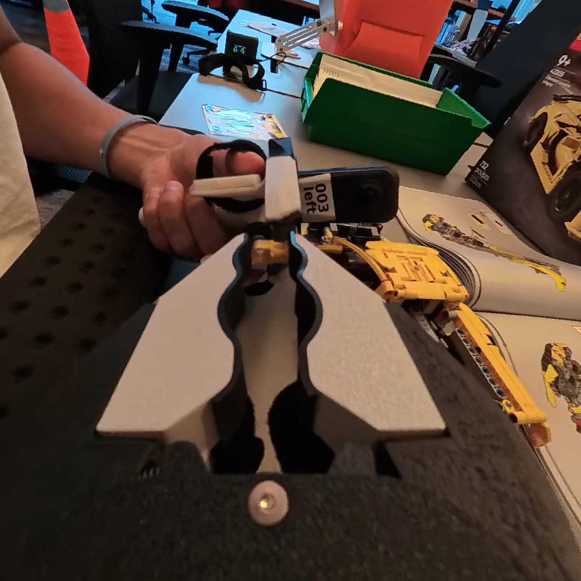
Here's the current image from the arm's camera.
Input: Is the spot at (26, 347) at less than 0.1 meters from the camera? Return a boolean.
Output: False
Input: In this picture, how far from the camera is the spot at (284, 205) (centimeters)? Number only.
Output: 14.3
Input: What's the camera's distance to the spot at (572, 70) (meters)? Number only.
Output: 0.460
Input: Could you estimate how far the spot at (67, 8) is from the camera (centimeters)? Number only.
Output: 164.6
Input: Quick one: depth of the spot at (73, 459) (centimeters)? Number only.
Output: 5.9
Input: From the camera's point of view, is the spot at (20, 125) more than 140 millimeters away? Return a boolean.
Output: True
